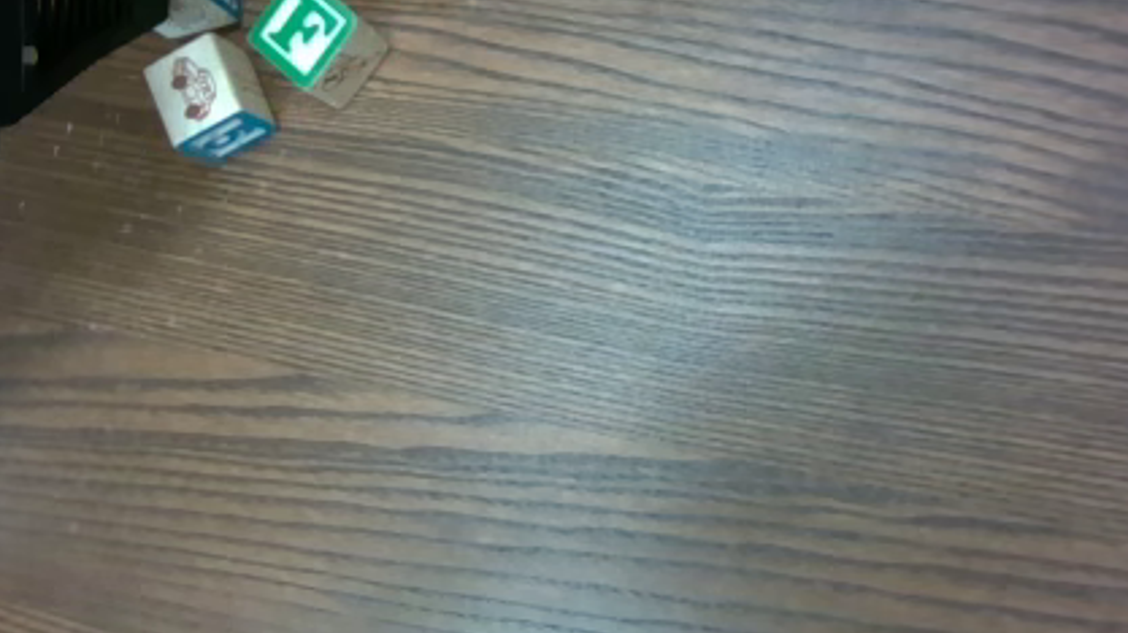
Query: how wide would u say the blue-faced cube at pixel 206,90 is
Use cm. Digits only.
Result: 3.6
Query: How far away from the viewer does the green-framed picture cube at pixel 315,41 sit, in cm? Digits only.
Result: 29.2
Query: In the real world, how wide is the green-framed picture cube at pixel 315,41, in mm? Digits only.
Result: 40
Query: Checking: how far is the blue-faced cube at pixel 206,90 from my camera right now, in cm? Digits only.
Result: 30.2
